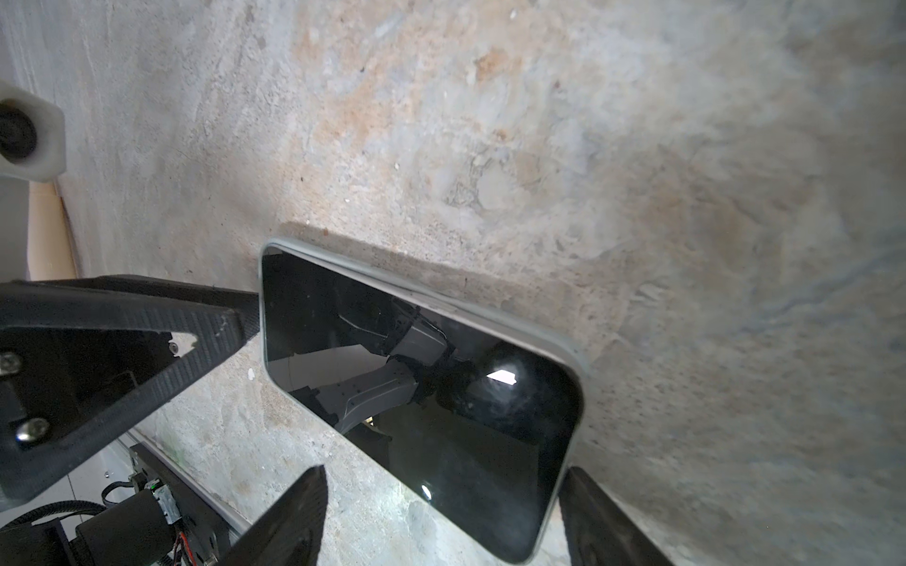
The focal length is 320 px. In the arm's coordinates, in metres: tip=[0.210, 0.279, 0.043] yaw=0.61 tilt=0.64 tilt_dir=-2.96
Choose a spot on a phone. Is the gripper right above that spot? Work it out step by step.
Phone: pixel (441, 384)
Where the gripper would land: (458, 458)
Offset right in the picture ≈ -0.007 m
Offset up in the picture ≈ 0.023 m
Picture right, in the arm's axes = (cos(yaw), sin(yaw)) = (cos(0.61), sin(0.61)) = (0.820, 0.573)
Picture up, in the arm's axes = (-sin(yaw), cos(yaw)) = (-0.573, 0.820)
Move = offset right * picture right + offset up * picture up = -0.007 * (0.820, 0.573) + 0.023 * (-0.573, 0.820) = (-0.019, 0.015) m
New position = tip + move = (0.210, 0.279) + (-0.019, 0.015) = (0.191, 0.294) m
Length of the move = sqrt((-0.019)^2 + 0.015^2) = 0.024 m
Lined up (within 0.02 m)? 0.024 >= 0.02, so no
